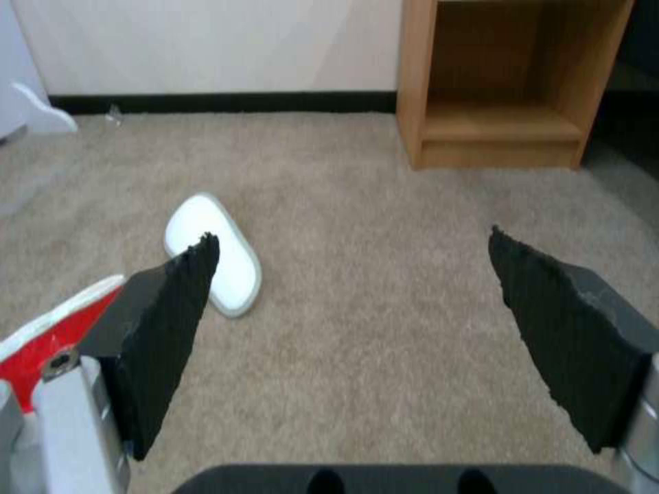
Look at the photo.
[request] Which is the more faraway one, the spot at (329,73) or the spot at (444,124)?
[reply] That's the spot at (329,73).
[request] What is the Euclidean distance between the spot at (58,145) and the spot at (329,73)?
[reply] About 31.6 in, straight-line.
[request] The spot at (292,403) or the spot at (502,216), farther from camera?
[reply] The spot at (502,216) is further away.
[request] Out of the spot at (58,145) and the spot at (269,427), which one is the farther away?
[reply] the spot at (58,145)
